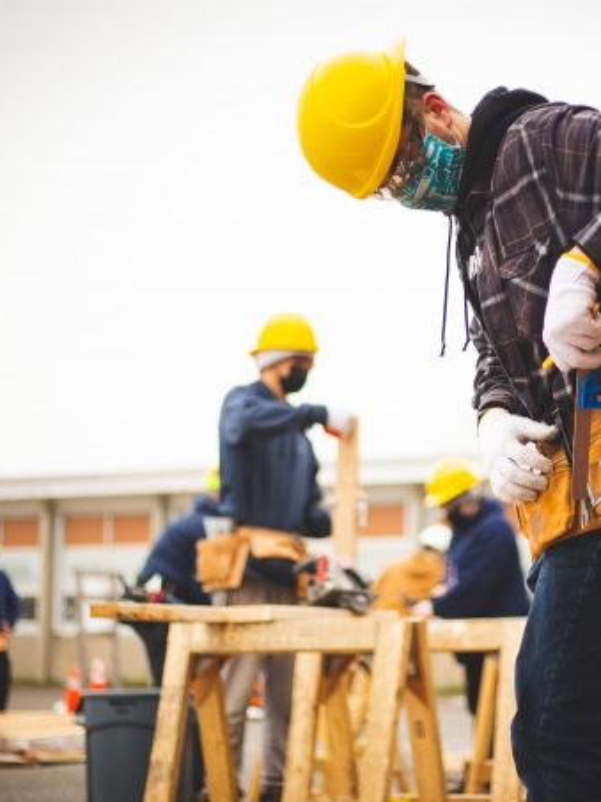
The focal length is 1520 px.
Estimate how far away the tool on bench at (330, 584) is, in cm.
724.2
